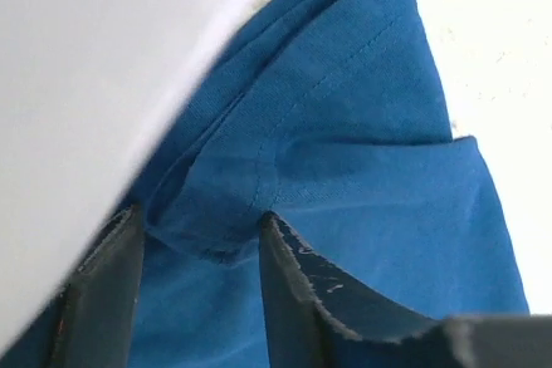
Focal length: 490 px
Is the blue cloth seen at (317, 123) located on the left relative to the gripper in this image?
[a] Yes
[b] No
b

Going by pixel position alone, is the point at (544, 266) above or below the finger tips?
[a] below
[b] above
a

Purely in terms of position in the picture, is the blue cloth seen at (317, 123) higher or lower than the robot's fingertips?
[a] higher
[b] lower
a

